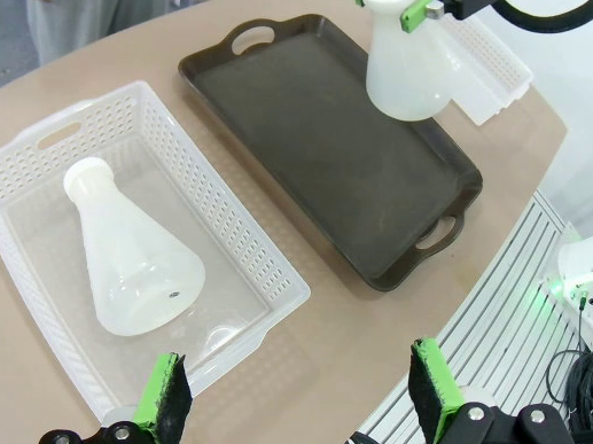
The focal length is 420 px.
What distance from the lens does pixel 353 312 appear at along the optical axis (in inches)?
18.00

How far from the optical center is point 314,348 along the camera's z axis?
42.5 cm

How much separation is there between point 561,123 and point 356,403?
0.821 metres

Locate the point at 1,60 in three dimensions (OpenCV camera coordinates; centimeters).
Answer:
(-130.7, -74.6, 143.0)

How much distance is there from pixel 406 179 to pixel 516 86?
423mm

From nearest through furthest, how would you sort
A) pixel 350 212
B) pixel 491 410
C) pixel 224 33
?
pixel 491 410
pixel 350 212
pixel 224 33

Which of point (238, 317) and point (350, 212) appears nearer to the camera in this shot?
point (238, 317)

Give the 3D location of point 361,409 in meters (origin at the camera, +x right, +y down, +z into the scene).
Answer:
(0.072, 0.200, 0.413)

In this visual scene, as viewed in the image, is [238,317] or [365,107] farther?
[365,107]

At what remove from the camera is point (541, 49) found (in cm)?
123.8

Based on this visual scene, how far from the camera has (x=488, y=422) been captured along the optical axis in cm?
8.7

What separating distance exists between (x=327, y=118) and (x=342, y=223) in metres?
0.158

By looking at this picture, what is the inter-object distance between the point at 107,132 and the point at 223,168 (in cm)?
14.1

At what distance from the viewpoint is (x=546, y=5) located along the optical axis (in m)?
1.101

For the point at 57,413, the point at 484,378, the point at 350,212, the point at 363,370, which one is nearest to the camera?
the point at 57,413

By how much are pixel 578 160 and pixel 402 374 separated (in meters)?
1.384

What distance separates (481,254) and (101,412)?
51.6 centimetres

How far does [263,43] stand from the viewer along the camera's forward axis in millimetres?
591

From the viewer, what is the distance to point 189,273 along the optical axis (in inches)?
13.37

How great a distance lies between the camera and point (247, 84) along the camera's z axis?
1.790ft

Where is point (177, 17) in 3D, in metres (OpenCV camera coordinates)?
(-0.178, -0.314, 0.565)

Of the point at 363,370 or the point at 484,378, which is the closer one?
the point at 363,370

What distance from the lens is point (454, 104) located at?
26.95 inches
